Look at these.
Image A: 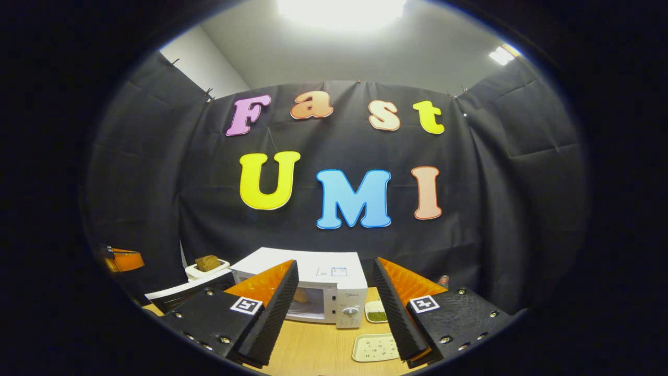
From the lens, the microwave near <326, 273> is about 0.45 m away.
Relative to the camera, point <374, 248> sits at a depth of 0.73 m.
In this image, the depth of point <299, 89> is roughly 0.83 m.
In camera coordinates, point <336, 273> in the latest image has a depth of 0.45 m.
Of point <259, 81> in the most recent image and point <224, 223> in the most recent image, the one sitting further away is point <259, 81> in the most recent image.
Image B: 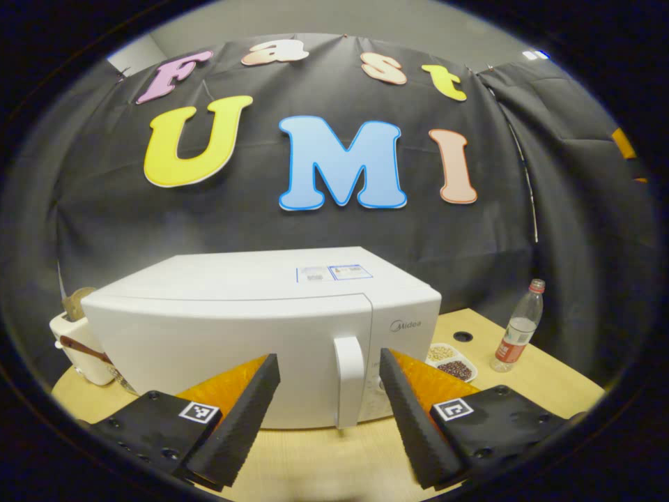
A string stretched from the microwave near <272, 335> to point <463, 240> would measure 0.69 m.
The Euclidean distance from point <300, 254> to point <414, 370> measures 0.32 m.
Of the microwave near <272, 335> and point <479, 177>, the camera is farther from point <479, 177>.
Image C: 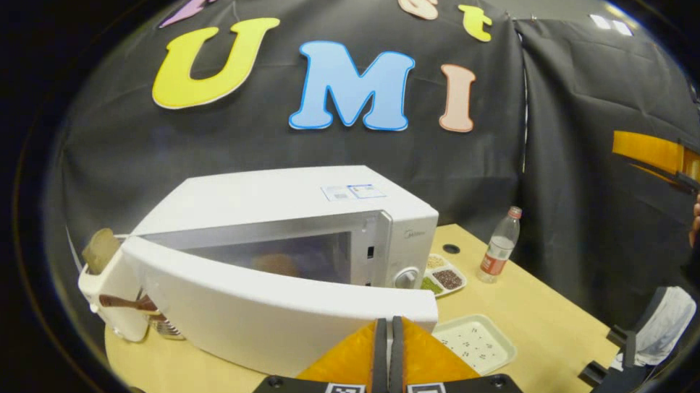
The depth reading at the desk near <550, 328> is 0.29 m.
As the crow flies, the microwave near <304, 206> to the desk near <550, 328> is 0.61 m.
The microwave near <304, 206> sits 0.31 m from the camera.
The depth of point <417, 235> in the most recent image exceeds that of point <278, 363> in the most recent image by 0.14 m.
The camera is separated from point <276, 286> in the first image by 0.10 m.
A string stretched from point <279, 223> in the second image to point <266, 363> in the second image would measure 0.48 m.
